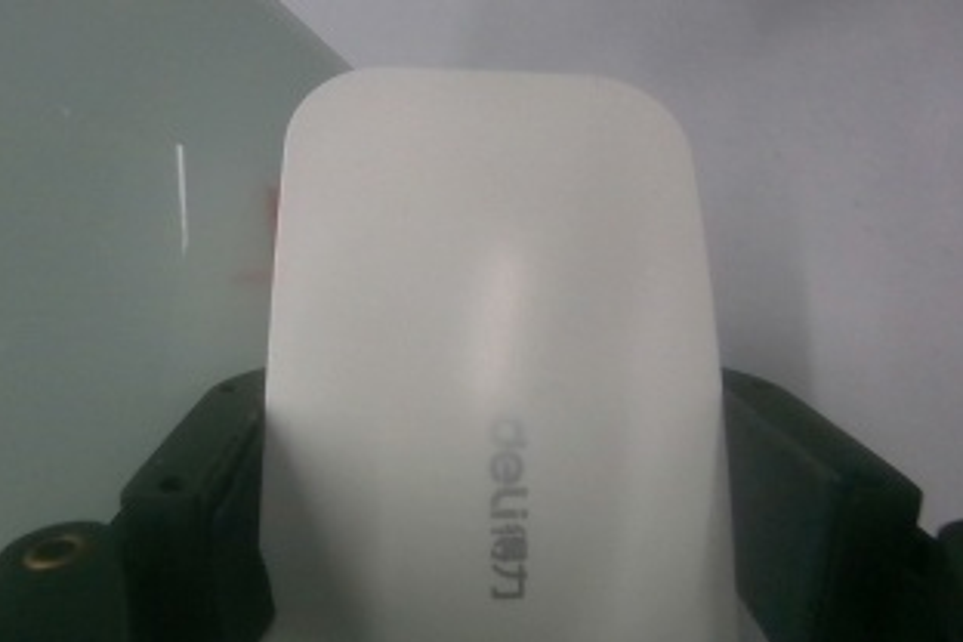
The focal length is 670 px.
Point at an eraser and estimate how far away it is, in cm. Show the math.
Position in the image: (495, 402)
Opposite edges: (266, 404), (720, 404)
Size in pixels = 720 - 266 = 454 px
Real size ≈ 5.5 cm
Distance = focal length × real size / size in pixels = 670 × 5.5 / 454 = 8.1 cm
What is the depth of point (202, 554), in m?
0.065
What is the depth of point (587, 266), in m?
0.085
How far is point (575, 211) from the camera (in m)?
0.088
